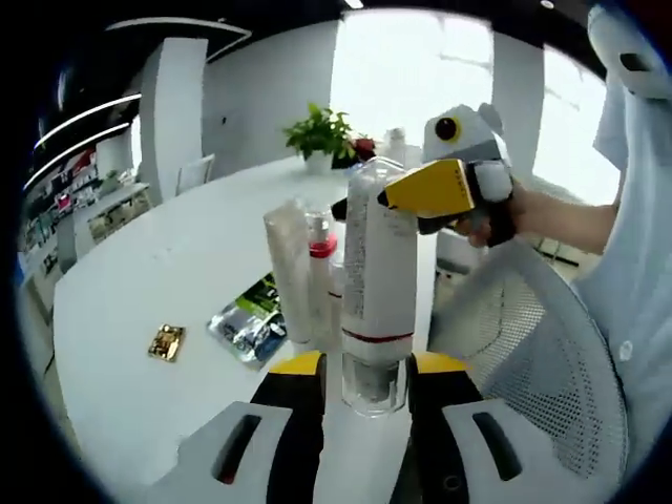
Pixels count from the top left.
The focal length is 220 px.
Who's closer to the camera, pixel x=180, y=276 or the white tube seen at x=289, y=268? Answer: white tube seen at x=289, y=268
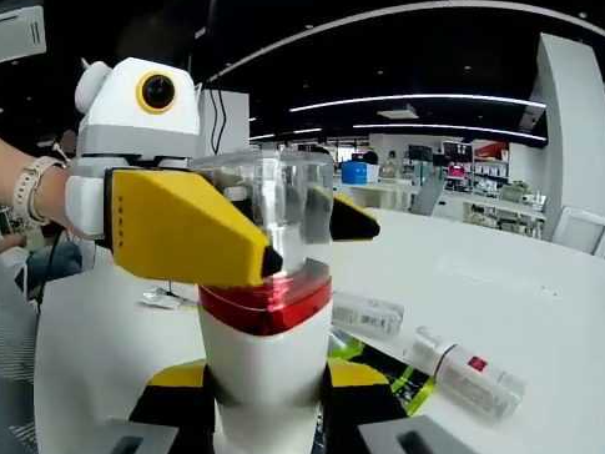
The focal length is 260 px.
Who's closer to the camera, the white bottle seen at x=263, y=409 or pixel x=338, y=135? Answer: white bottle seen at x=263, y=409
